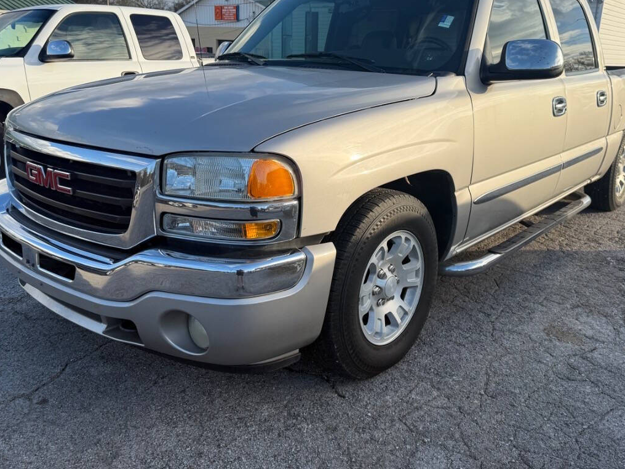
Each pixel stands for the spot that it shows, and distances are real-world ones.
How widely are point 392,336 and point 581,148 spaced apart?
8.14 ft

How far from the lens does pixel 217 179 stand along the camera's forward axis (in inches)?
80.6

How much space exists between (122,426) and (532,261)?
318 cm

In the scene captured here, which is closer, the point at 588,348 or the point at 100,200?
the point at 100,200

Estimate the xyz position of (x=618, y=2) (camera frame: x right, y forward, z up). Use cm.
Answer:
(951, 1706, 721)

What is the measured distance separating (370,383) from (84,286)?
4.46 ft

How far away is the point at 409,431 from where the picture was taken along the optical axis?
2404 mm

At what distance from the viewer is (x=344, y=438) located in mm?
2370

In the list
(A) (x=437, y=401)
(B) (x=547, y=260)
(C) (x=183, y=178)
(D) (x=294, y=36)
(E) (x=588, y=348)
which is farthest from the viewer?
(B) (x=547, y=260)

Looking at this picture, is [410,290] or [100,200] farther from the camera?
[410,290]

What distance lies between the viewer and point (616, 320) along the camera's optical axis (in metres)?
3.39

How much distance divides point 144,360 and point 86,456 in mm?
687

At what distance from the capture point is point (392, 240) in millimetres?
2630

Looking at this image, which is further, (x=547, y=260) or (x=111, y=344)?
(x=547, y=260)

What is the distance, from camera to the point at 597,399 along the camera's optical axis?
261 centimetres

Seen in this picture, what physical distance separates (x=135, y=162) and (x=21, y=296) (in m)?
2.02

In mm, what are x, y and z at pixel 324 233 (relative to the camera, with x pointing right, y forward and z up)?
(48, 2216, 4)

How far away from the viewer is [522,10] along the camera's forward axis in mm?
3507

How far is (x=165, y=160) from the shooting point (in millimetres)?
2086

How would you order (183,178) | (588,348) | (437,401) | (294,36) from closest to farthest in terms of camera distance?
(183,178) → (437,401) → (588,348) → (294,36)

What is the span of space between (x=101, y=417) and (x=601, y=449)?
2078 mm

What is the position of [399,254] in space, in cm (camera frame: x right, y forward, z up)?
(41, 267, -9)

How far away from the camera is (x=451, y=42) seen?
301cm
